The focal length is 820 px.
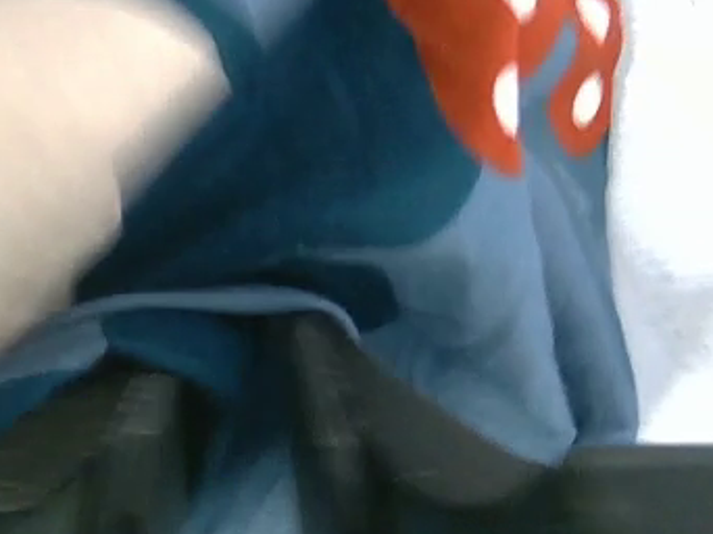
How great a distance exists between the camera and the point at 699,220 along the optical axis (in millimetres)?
184

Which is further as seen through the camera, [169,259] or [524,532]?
[169,259]

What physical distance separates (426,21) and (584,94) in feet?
0.15

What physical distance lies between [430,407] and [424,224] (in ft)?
0.16

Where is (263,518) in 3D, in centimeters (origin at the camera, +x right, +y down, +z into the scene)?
(-1.5, 4.0, 13.2)

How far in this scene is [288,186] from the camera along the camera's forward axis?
5.61 inches

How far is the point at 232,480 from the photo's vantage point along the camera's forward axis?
0.13 metres

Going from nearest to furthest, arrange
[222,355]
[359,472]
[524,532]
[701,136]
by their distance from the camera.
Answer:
1. [524,532]
2. [359,472]
3. [222,355]
4. [701,136]

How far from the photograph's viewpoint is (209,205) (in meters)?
0.14

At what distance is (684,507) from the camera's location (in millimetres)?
35

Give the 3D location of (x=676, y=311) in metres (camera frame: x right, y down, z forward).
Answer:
(0.069, 0.009, 0.190)

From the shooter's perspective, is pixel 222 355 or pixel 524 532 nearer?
pixel 524 532

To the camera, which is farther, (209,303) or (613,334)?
(613,334)

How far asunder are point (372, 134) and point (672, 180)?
7.5 centimetres

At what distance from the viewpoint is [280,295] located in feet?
0.44

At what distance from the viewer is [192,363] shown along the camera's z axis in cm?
11.9

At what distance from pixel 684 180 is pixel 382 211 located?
77 mm

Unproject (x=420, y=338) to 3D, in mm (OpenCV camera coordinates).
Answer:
(11, 12, 148)

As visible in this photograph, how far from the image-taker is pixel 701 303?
0.19m

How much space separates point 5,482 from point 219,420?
60 millimetres

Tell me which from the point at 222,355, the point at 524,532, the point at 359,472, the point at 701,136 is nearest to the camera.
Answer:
the point at 524,532

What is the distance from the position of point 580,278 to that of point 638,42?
5.2 cm

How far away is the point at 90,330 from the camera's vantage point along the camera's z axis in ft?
0.39
